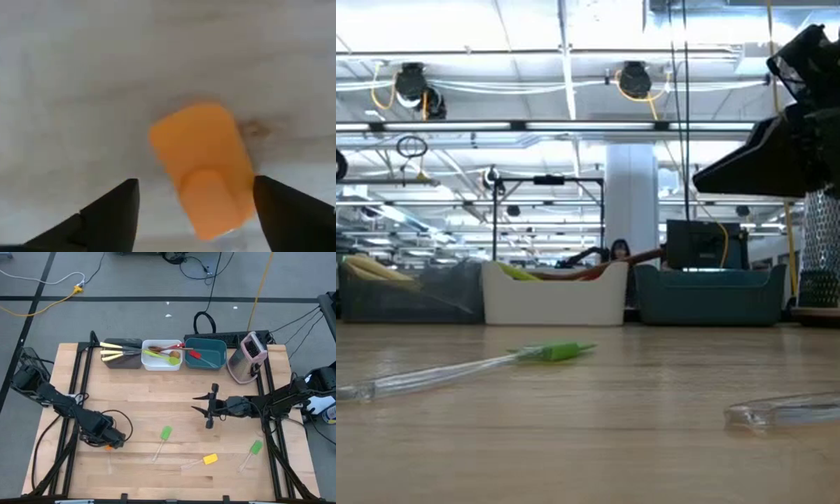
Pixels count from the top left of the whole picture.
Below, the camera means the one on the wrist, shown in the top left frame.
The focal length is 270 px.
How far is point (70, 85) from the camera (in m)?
0.10
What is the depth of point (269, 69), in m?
0.09
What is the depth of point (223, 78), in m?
0.10
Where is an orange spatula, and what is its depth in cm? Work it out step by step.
Position in the image: (205, 169)
Opposite edges: (187, 214), (253, 181)
Apparent size = sqrt((253 - 187)^2 + (214 - 181)^2) = 74 px
True size ≈ 3.0 cm
Distance = focal length * true size / apparent size = 270 * 3.0 / 74 = 10.9 cm
